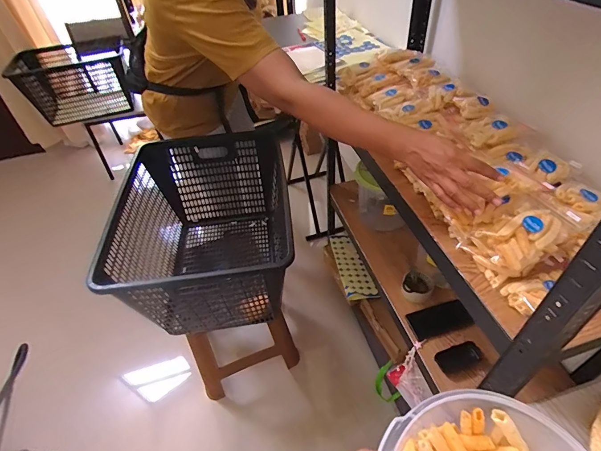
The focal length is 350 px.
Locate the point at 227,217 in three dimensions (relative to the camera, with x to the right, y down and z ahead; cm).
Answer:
(-27.5, -2.9, 132.9)

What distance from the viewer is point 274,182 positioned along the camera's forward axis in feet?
4.14

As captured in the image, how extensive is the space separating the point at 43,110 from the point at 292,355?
1981 mm

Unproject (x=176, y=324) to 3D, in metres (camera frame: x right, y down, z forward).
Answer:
(-0.326, 0.261, 0.922)

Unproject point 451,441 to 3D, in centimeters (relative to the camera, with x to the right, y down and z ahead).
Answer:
(16.7, 24.0, 38.0)

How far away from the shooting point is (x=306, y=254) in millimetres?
2339

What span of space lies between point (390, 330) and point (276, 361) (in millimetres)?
449

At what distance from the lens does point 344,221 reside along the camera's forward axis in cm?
133.1

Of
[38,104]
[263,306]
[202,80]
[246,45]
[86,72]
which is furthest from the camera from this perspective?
[38,104]

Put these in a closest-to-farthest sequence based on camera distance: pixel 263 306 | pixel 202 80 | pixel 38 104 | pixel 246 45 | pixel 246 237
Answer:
pixel 246 45 → pixel 263 306 → pixel 202 80 → pixel 246 237 → pixel 38 104

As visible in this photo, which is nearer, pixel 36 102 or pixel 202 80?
pixel 202 80

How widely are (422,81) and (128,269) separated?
2.916 ft

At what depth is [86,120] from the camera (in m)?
2.14

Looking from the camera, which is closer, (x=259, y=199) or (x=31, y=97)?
(x=259, y=199)

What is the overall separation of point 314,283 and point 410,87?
1389 millimetres

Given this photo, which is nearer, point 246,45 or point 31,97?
point 246,45

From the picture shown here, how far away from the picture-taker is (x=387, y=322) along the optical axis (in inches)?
49.83

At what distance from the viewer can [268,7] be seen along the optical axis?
2411 millimetres

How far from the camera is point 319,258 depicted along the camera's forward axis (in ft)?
7.24

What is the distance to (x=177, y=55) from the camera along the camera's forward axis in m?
0.91

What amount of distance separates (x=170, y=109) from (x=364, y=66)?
59.9 centimetres

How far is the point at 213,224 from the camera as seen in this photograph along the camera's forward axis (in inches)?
52.29

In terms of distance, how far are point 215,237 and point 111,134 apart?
1.78 meters
